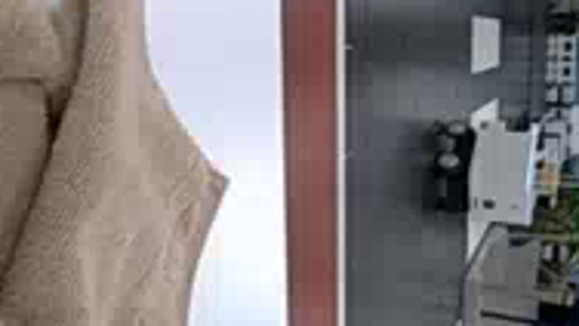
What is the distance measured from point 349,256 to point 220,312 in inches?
116.08

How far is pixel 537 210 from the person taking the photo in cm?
859.7

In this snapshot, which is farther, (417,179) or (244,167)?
(417,179)

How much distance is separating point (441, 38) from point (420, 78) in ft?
2.52

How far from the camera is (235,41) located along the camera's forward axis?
0.48 meters

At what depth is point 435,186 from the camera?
5.18 meters

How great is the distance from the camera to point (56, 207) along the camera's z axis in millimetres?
268

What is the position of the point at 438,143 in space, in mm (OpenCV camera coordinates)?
(1116, -158, 5151)

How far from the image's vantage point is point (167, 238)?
1.293 ft

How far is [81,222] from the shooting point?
271 mm

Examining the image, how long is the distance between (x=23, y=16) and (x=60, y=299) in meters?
0.12

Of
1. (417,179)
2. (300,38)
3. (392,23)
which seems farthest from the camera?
(417,179)

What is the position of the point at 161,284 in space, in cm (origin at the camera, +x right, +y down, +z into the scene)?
(-7.6, 7.2, 39.4)

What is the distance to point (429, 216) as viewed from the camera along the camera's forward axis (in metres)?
5.03

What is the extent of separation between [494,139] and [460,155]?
0.27 meters

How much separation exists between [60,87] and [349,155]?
3.05m

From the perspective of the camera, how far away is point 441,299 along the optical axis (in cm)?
562.5

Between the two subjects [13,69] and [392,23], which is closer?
[13,69]

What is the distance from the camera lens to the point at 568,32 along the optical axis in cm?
1223.8

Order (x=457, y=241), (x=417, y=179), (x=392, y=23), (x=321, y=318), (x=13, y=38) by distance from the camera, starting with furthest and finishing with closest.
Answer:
(x=457, y=241), (x=417, y=179), (x=392, y=23), (x=321, y=318), (x=13, y=38)

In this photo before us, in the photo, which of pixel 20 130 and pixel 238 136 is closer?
pixel 20 130

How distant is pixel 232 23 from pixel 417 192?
4291mm

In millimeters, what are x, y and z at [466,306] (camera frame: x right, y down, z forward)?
(1652, 1345, 6505)
